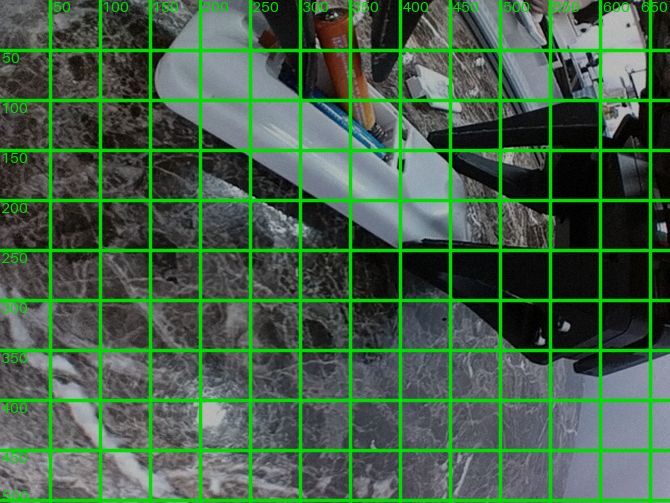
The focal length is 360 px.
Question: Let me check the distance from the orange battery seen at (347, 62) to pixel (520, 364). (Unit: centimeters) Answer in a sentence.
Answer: distance from the orange battery seen at (347, 62) to pixel (520, 364) is roughly 24.1 cm

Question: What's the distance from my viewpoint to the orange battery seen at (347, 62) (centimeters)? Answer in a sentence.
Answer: From the look of it, the orange battery seen at (347, 62) is 9.0 cm from the camera.

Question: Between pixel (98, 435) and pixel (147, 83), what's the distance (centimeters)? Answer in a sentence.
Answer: distance from pixel (98, 435) to pixel (147, 83) is roughly 8.8 cm

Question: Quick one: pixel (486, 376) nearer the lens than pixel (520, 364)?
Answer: Yes

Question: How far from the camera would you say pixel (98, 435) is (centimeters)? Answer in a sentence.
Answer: Looking through the camera, pixel (98, 435) is about 6.0 cm away.

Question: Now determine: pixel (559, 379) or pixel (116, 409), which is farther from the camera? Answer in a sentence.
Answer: In this photo, of pixel (559, 379) and pixel (116, 409), the more distant one is pixel (559, 379).

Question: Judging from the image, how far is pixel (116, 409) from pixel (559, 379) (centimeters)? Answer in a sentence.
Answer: Measured in 3D, the distance from pixel (116, 409) to pixel (559, 379) is 41.1 cm.

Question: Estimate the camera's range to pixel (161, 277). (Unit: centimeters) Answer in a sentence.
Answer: The z-distance from the camera to pixel (161, 277) is 7.8 cm.

